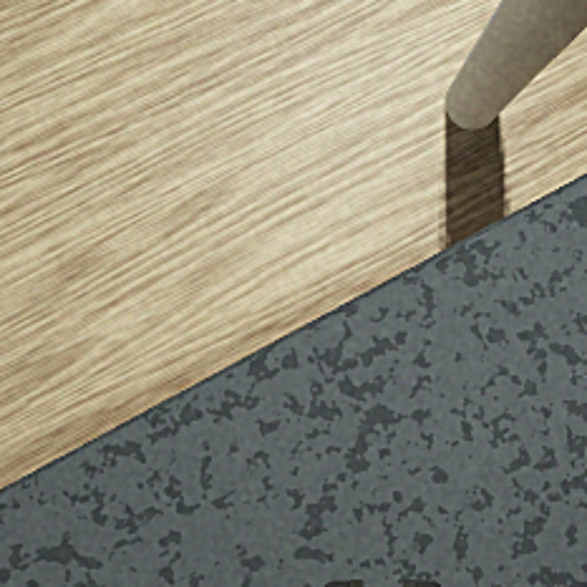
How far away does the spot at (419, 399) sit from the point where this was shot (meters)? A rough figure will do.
Depth: 0.14 m.
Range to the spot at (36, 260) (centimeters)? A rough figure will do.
111 cm, roughly.
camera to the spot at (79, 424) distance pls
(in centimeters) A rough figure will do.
Roughly 111 cm from the viewpoint.
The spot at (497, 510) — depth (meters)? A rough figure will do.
I'd say 0.14 m.
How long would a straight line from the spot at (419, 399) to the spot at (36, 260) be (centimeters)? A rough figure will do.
Roughly 104 cm in a straight line.
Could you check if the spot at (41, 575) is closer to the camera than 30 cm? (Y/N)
Y.
